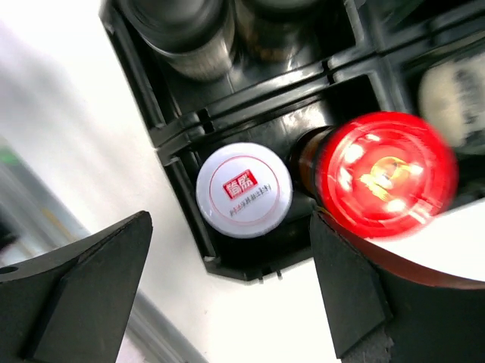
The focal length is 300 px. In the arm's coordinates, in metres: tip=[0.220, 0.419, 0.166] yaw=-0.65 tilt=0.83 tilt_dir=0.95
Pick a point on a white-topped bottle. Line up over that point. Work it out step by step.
White-topped bottle: pixel (244, 189)
Where the gripper would land: (234, 209)
Error right in the picture ≈ 0.007 m
Error up in the picture ≈ 0.013 m
Picture right, in the arm's axes = (cos(yaw), sin(yaw)) = (cos(-0.65), sin(-0.65)) = (0.796, -0.605)
Picture up, in the arm's axes = (-sin(yaw), cos(yaw)) = (0.605, 0.796)
Move = error right × picture right + error up × picture up = 0.007 × (0.796, -0.605) + 0.013 × (0.605, 0.796) = (0.013, 0.006) m
Goal = tip + move = (0.220, 0.419) + (0.013, 0.006) = (0.233, 0.425) m
Length of the move = √(0.013² + 0.006²) = 0.014 m
Already lined up (within 0.02 m)? 0.014 < 0.02, so yes
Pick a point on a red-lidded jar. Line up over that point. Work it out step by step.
Red-lidded jar: pixel (386, 174)
Where the gripper would land: (234, 209)
Error right in the picture ≈ 0.078 m
Error up in the picture ≈ 0.023 m
Picture right, in the arm's axes = (cos(yaw), sin(yaw)) = (cos(-0.65), sin(-0.65)) = (0.796, -0.605)
Picture up, in the arm's axes = (-sin(yaw), cos(yaw)) = (0.605, 0.796)
Move = error right × picture right + error up × picture up = 0.078 × (0.796, -0.605) + 0.023 × (0.605, 0.796) = (0.076, -0.029) m
Goal = tip + move = (0.220, 0.419) + (0.076, -0.029) = (0.296, 0.390) m
Length of the move = √(0.076² + (-0.029)²) = 0.081 m
Already lined up (within 0.02 m)? 0.081 ≥ 0.02, so no
